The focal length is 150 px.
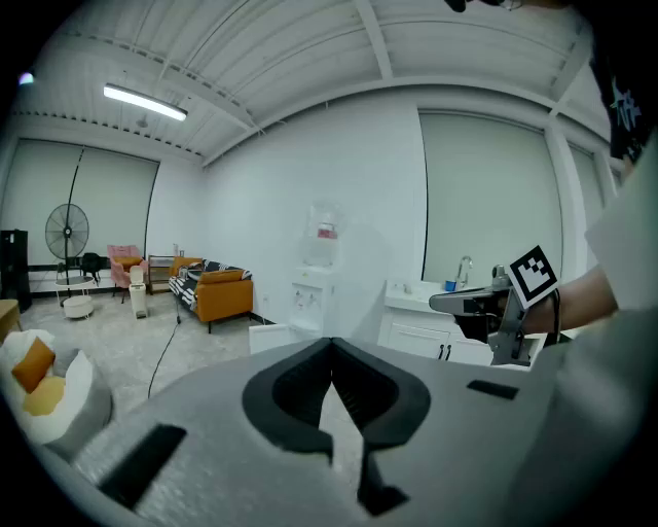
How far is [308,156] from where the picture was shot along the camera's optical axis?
1.502 metres

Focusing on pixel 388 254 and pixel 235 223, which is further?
pixel 235 223

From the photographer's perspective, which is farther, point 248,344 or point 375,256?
point 248,344

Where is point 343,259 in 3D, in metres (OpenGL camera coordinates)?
(0.123, 0.024, -1.345)

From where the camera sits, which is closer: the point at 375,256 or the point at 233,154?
the point at 375,256

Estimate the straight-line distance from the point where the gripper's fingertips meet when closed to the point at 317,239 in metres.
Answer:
0.963

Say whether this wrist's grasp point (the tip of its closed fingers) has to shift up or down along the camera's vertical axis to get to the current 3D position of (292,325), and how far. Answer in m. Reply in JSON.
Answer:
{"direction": "down", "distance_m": 0.408}

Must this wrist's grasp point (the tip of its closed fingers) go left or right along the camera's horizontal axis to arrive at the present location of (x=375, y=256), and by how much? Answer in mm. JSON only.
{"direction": "right", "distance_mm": 365}

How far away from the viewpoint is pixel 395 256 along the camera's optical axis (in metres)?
1.161

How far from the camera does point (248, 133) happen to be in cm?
181.6

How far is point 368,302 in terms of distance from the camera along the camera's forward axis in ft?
4.117

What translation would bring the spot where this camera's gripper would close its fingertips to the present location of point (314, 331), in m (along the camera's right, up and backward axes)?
(-0.115, -0.421, -0.896)

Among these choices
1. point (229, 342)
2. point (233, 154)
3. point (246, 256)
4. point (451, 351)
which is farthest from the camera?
point (233, 154)

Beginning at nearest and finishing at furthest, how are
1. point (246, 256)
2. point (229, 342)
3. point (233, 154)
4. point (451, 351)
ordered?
1. point (451, 351)
2. point (229, 342)
3. point (246, 256)
4. point (233, 154)

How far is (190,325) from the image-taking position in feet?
4.608

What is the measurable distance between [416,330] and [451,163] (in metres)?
1.409

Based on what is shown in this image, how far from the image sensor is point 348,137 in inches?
51.43

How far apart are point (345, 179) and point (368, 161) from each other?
0.267m

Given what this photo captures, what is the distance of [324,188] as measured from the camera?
1.422m

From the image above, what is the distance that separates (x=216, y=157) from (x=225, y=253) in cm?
211.7

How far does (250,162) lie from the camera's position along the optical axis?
1961 millimetres

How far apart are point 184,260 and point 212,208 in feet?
3.599

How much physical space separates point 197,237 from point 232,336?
8.525ft

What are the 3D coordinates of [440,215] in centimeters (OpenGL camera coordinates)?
(90.9, 38.6, -108.9)

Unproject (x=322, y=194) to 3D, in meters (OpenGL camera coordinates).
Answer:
(-0.072, 0.666, -1.431)

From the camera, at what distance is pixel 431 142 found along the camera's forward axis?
1070 mm

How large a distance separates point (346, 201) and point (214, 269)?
237.4 centimetres
